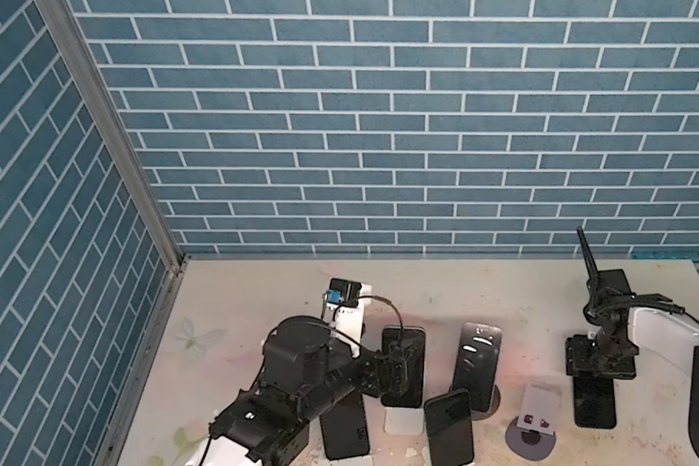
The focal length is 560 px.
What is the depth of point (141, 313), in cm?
115.7
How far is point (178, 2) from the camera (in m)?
0.869
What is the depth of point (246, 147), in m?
1.070
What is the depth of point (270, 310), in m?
1.157
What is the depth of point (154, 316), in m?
1.204
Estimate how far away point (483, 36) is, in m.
0.910
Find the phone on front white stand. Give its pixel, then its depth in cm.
(451, 444), 90.1 cm
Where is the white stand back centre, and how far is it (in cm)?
(406, 421), 98.0 cm
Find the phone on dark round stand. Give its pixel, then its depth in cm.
(478, 361), 95.3 cm
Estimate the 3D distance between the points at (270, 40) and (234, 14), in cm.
6.2
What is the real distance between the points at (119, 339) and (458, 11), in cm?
84.0
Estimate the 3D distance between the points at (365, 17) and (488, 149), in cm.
32.4
